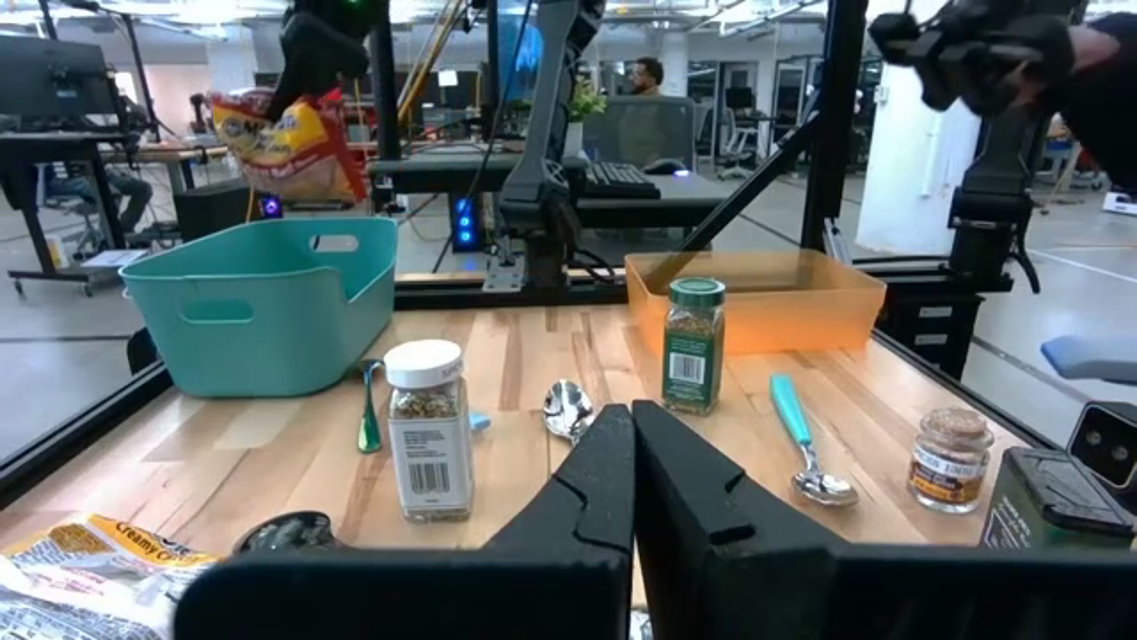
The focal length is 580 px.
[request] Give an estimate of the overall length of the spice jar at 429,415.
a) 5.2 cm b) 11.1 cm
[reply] b)
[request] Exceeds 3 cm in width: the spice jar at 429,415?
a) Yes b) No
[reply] a)
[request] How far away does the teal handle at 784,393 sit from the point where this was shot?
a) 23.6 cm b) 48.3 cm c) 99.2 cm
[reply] b)
